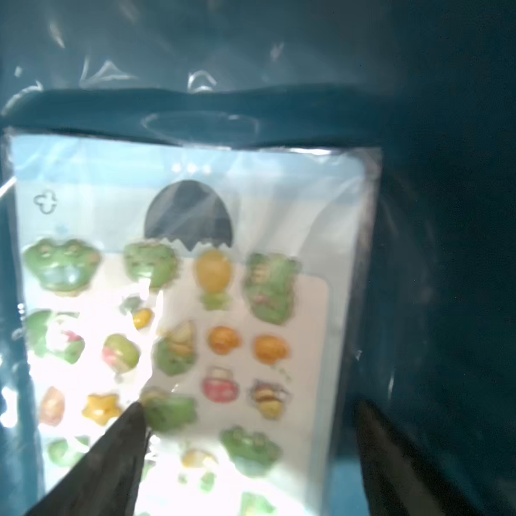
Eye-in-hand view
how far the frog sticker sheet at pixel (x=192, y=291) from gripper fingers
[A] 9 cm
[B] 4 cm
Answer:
[B] 4 cm
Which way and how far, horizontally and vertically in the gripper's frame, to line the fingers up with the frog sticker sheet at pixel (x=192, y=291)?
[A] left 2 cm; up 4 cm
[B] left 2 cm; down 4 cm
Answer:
[A] left 2 cm; up 4 cm
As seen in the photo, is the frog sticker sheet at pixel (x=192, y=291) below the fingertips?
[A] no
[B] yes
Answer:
[A] no
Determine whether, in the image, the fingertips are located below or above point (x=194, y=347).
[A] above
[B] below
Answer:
[B] below
